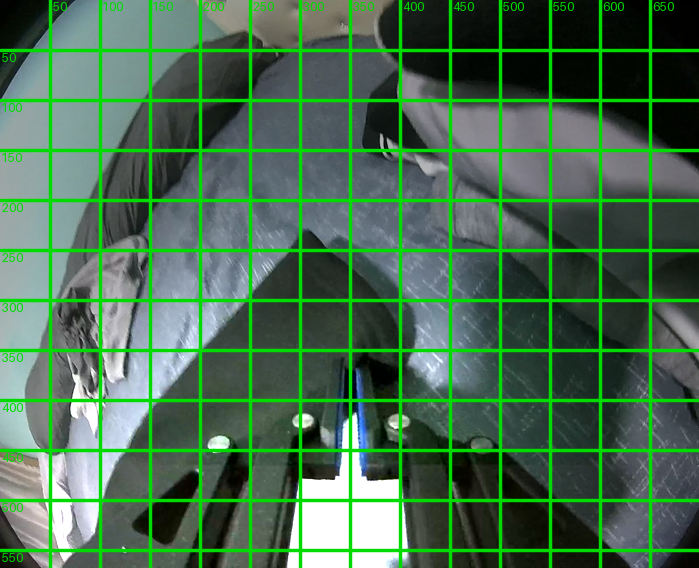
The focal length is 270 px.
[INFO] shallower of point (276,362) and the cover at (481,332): the cover at (481,332)
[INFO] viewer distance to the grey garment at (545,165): 5.0 centimetres
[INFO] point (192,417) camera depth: 15.7 centimetres
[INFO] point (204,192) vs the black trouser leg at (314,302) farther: point (204,192)
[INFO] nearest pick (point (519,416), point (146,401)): point (519,416)
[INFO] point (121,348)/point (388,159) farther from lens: point (121,348)
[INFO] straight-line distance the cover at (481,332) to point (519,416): 4.3 centimetres
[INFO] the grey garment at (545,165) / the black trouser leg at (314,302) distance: 13.6 centimetres
